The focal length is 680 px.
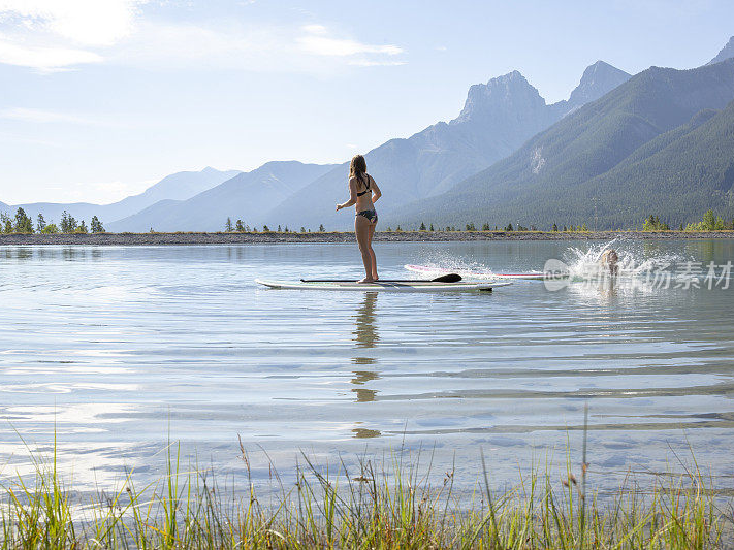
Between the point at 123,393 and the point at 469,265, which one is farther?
the point at 469,265

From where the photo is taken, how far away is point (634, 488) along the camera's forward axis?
333 cm

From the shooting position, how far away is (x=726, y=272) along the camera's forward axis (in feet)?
68.9

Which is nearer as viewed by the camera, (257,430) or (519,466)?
(519,466)

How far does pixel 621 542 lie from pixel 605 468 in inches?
47.7

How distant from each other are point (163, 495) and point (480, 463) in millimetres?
1676

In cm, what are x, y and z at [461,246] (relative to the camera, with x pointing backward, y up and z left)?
(-5760, 245, -806)

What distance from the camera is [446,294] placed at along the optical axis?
48.0 ft

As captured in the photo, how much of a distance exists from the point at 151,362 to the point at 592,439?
458 centimetres

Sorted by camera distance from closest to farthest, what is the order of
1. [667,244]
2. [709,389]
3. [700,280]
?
[709,389] → [700,280] → [667,244]

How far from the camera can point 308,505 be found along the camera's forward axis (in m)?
2.79

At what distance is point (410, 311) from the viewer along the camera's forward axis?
11501 millimetres

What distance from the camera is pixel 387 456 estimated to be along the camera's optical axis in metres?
3.85

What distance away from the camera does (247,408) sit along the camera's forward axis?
5.06 meters

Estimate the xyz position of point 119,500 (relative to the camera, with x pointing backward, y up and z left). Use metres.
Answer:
(-3.29, -1.10, 1.21)

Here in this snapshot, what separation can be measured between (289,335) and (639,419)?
16.6ft

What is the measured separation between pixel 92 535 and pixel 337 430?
1.82 metres

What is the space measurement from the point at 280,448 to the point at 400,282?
37.9 feet

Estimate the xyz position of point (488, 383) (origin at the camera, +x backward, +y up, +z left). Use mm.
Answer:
(-5829, -931, -1045)

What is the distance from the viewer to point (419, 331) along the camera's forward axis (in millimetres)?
9063

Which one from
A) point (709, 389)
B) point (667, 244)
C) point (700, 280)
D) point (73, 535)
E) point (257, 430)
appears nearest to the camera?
point (73, 535)

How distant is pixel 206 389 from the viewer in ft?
18.6

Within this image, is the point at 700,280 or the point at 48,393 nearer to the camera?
the point at 48,393
